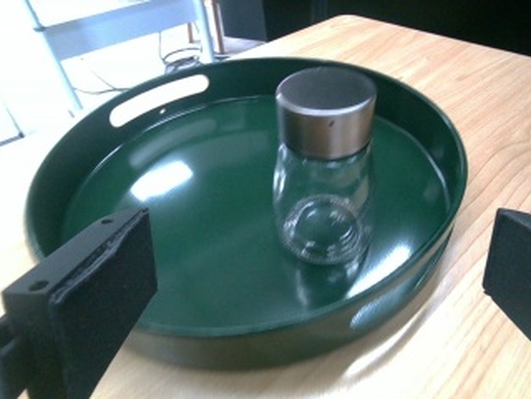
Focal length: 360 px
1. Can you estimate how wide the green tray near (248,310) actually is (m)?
about 0.258 meters
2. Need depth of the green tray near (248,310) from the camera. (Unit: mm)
about 214 millimeters
